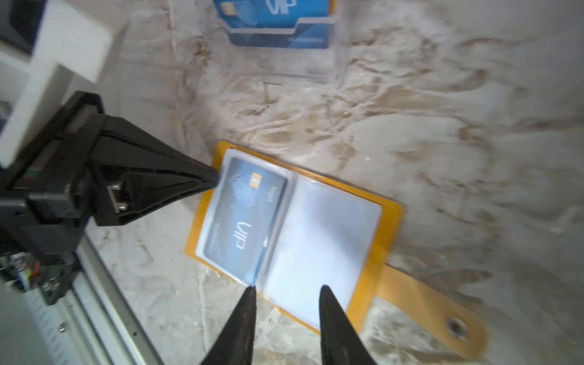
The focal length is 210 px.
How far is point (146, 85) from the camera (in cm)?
22.0
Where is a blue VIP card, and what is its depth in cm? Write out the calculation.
Location: (248, 206)
Endpoints: (227, 270), (259, 167)
Apparent size = √((259 − 227)² + (270 − 167)²) = 108 px
Real size ≈ 8.5 cm
Depth = focal length × real size / apparent size = 210 × 8.5 / 108 = 16.5 cm
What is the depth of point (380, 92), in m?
0.147
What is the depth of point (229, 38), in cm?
17.4
